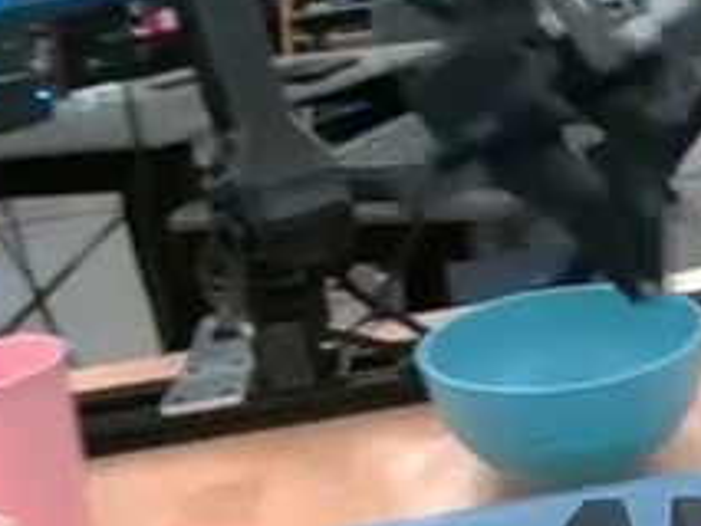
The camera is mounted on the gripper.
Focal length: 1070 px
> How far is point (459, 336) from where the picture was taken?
0.597 metres
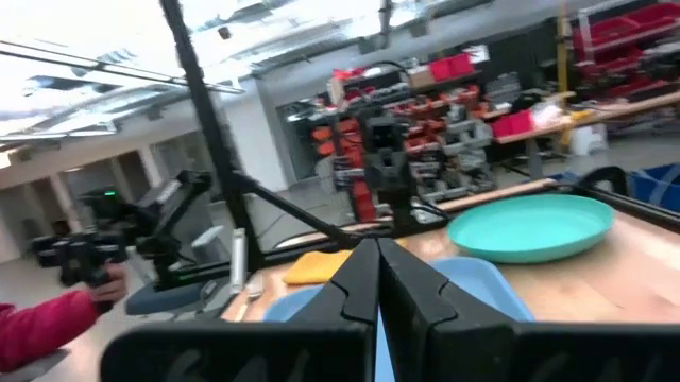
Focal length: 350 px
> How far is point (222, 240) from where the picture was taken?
2.112 metres
